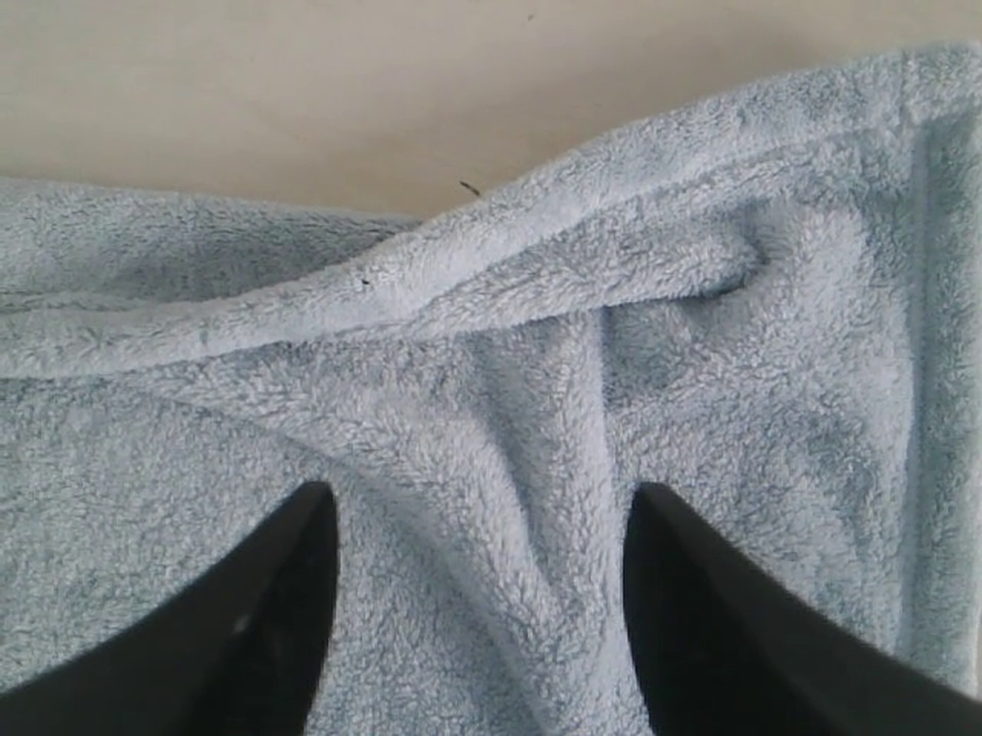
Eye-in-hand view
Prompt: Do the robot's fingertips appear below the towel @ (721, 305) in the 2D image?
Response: yes

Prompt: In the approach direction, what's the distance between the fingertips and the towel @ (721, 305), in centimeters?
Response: 10.9

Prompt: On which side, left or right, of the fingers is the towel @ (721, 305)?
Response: right

